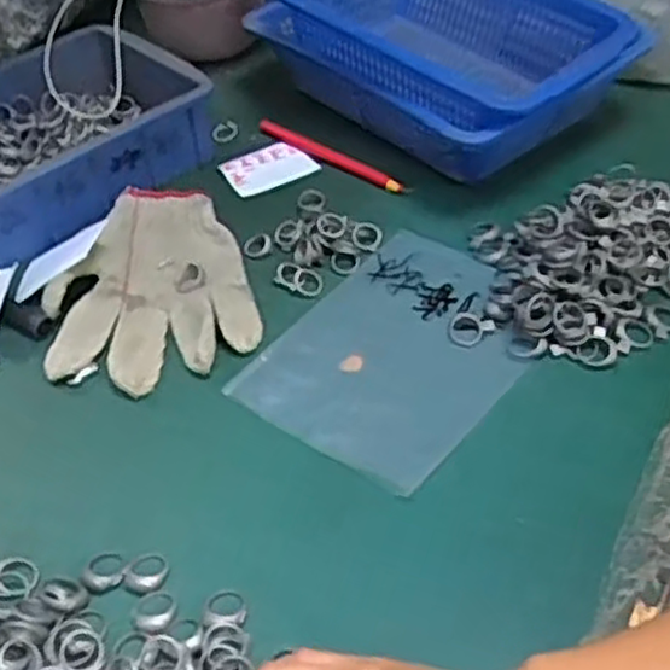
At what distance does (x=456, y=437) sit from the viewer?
515 mm

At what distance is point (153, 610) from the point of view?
447 millimetres

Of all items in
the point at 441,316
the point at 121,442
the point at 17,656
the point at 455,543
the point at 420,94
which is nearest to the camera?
the point at 17,656

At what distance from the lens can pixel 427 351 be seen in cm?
57.5

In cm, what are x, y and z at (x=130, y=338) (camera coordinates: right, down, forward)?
(-13.7, 0.2, 58.5)

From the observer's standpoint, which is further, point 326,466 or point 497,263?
point 497,263

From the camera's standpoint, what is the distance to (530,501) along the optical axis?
0.488 metres

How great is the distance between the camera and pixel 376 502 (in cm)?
49.1

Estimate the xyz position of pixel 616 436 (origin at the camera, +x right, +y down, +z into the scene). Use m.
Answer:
(0.168, 0.060, 0.518)

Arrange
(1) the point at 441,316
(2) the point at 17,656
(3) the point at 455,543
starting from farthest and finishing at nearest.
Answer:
(1) the point at 441,316, (3) the point at 455,543, (2) the point at 17,656

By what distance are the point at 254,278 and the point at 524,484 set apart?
9.94 inches

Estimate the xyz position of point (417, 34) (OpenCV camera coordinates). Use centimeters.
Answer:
(8.1, -29.5, 84.4)

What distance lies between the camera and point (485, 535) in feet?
1.579

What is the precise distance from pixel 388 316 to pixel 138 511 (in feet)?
0.702

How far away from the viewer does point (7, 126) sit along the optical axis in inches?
29.83

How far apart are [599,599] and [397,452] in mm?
136

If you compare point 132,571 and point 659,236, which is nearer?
point 132,571

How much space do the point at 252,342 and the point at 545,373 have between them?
0.631 ft

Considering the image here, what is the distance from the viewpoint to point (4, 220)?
2.107 feet

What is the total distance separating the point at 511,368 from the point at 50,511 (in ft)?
0.957

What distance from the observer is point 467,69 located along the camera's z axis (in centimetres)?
80.8

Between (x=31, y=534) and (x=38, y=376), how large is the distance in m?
0.121

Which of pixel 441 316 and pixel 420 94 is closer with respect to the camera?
pixel 441 316
